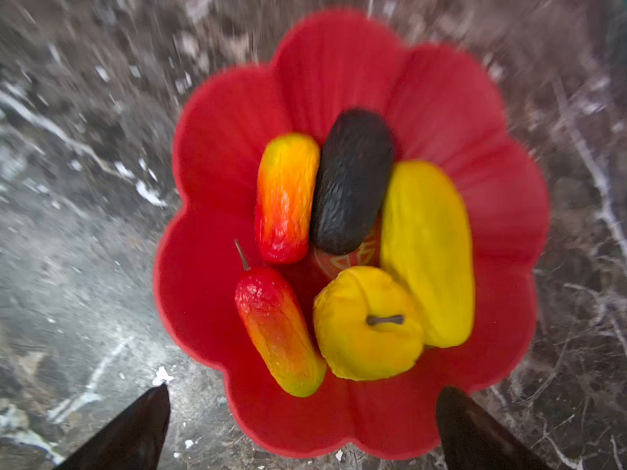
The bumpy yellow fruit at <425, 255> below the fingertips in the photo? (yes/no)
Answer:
No.
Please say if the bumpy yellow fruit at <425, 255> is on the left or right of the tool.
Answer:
Right.
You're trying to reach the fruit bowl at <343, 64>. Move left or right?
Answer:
Right.
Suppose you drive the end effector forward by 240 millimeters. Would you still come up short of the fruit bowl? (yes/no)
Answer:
No.
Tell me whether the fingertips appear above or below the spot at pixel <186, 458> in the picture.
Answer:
Above.
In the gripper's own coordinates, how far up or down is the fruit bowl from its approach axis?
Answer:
107 millimeters up.
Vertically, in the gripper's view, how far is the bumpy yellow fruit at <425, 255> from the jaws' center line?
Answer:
5 millimeters up.
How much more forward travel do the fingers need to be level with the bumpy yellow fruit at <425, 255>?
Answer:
87 millimeters.
